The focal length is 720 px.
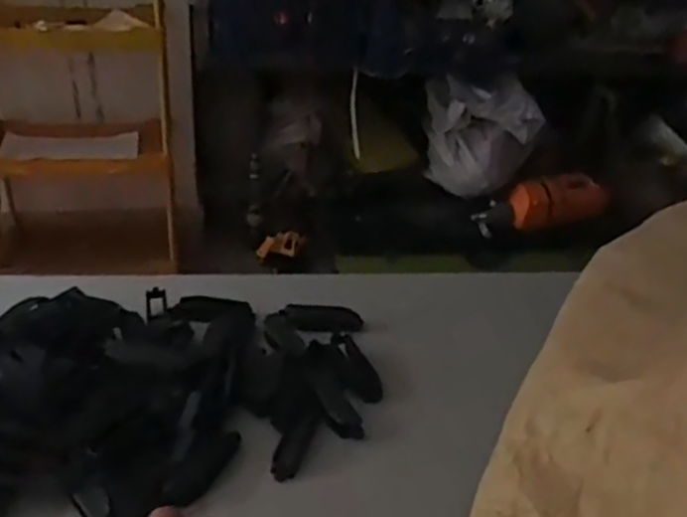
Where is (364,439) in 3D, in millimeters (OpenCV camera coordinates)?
(16, 138, 547)

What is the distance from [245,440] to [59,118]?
1.390 metres

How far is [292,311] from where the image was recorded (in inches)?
26.19

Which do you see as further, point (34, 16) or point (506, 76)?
point (506, 76)

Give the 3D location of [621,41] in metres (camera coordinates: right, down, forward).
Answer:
(0.750, -0.584, 1.936)

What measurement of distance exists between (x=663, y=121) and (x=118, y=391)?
6.007 feet

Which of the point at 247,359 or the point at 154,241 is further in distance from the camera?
the point at 154,241

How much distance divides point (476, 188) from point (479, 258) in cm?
17.9

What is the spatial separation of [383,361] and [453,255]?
4.144 ft

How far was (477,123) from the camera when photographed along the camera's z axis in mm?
1776

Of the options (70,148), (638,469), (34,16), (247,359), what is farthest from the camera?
(70,148)

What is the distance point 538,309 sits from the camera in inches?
28.04

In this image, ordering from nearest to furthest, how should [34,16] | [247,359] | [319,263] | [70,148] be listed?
1. [247,359]
2. [34,16]
3. [70,148]
4. [319,263]

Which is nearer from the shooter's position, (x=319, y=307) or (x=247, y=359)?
(x=247, y=359)

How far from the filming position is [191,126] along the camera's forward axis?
1818mm

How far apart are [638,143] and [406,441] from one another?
1.722 meters

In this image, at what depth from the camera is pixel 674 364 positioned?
0.474m

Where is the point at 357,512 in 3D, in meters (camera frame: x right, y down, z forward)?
(0.010, 0.173, 0.490)

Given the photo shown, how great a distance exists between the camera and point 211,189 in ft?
6.337

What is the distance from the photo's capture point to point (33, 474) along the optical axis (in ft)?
1.546

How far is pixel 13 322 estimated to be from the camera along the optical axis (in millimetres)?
616

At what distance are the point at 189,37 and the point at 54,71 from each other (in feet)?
1.037

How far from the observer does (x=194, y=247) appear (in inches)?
77.14
